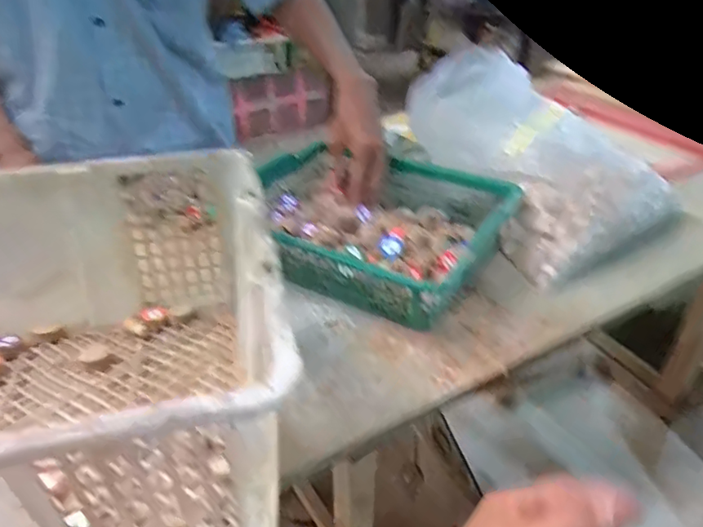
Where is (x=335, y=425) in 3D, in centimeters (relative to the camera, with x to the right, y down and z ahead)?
(-1.3, 13.3, 46.4)

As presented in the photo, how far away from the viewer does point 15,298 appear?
560 millimetres

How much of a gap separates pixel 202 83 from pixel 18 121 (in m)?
0.260

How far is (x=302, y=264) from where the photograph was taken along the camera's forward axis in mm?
587

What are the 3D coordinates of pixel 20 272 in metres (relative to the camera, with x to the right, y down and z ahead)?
(-0.322, 0.008, 0.549)

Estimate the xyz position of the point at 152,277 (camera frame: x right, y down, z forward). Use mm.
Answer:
(-202, 14, 572)

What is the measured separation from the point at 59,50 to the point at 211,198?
0.322 metres

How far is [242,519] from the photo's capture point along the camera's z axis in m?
0.322

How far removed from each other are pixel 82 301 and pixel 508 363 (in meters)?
0.434

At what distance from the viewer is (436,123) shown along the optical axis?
0.777m

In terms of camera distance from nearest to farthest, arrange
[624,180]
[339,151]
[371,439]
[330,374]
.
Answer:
[371,439] < [330,374] < [624,180] < [339,151]

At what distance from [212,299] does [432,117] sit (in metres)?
0.397

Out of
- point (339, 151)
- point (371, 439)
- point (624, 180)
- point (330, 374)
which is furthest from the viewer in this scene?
point (339, 151)

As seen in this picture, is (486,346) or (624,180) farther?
(624,180)

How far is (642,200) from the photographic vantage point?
0.659 metres

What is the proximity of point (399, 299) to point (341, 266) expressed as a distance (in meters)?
0.068

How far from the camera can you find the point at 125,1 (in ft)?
2.446

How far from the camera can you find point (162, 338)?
54.5 cm

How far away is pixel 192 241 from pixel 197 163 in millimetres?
79

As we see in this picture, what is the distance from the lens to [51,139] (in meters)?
0.756

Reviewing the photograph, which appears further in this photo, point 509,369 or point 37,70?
point 37,70

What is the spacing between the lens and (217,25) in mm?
2185

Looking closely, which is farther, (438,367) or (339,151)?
(339,151)
